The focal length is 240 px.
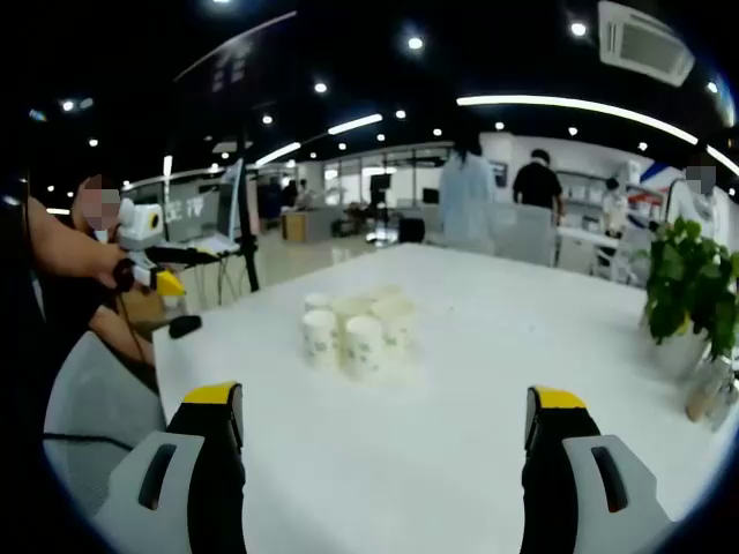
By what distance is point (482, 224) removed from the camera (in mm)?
1085

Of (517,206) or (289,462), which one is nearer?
(289,462)

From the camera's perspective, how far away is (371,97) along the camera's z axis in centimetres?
320.8

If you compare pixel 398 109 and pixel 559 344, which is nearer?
pixel 559 344

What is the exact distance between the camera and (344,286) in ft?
2.33

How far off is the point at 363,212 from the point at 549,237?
4.96 m

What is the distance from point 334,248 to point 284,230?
1504mm

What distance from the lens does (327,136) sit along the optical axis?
5.06m

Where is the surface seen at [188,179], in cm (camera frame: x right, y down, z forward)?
(-440.1, -232.2, 392.7)

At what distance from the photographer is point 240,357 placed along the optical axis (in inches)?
14.92

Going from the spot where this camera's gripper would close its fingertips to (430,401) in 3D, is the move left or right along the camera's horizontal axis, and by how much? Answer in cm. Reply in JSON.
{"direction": "right", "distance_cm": 5.4}

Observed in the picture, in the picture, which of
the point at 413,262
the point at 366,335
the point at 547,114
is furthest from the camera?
the point at 547,114

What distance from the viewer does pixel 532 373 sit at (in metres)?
0.32

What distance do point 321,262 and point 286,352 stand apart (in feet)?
11.64

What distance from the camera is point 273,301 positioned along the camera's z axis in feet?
2.01

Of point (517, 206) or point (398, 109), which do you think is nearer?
point (517, 206)

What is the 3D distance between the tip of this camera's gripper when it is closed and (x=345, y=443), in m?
0.18

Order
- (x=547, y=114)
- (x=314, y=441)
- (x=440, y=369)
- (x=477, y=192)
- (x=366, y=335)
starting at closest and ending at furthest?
1. (x=314, y=441)
2. (x=366, y=335)
3. (x=440, y=369)
4. (x=477, y=192)
5. (x=547, y=114)

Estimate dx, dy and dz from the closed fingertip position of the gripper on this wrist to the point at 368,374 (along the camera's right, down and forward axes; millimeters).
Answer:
(-29, 81, 211)

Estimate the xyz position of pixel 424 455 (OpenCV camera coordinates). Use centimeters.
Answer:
(4.7, 19.2, 21.6)

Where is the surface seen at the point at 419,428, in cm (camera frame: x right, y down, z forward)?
(4.6, 17.8, 25.3)

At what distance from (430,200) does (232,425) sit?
553.8 cm

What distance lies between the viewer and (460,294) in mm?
636

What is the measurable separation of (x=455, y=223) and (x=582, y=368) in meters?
1.67

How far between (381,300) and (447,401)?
198 mm

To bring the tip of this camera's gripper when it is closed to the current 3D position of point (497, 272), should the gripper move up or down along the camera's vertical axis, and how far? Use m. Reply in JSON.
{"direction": "up", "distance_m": 0.084}

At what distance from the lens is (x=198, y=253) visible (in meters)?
0.36
